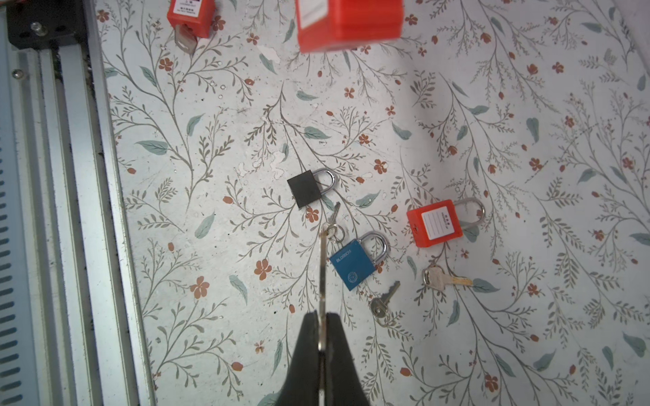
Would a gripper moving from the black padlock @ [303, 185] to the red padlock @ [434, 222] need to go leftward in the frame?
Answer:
no
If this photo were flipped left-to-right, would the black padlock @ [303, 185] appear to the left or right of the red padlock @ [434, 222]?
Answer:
right
